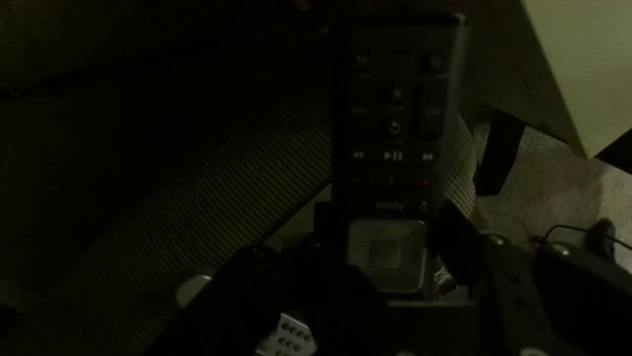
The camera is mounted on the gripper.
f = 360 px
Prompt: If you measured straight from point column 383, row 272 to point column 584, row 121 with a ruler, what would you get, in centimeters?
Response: ~20.6 cm.

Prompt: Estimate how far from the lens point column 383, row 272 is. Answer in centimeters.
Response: ~14.2 cm.

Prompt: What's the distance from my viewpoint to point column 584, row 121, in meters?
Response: ~0.250 m.

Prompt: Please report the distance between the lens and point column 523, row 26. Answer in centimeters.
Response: ~21.8 cm.

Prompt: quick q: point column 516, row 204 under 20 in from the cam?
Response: Nope.

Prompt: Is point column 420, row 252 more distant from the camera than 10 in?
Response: Nope.

